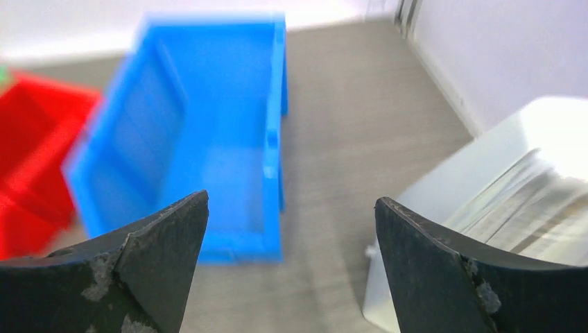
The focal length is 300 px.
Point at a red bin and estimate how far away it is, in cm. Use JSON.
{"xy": [46, 107], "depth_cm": 34.4}
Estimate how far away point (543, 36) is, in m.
0.303
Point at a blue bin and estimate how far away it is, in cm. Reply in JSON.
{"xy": [182, 138], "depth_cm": 36.6}
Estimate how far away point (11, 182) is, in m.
0.245
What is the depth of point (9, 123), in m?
0.325
